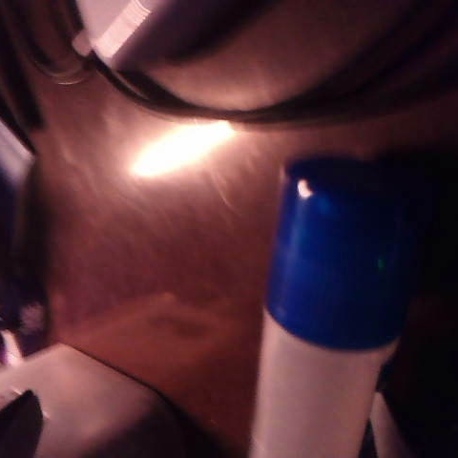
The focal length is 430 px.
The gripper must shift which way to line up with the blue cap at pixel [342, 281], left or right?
right
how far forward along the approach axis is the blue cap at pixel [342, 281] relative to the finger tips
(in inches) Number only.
0.6
